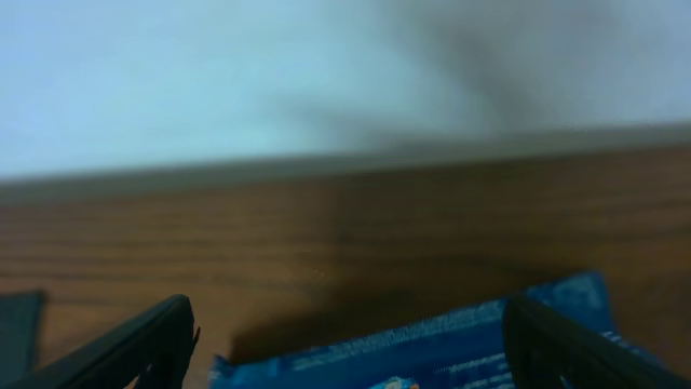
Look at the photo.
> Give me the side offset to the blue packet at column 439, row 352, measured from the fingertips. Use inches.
1.7 in right
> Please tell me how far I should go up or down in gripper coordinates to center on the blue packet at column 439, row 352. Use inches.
2.3 in down
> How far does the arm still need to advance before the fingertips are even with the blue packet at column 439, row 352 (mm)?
~41 mm
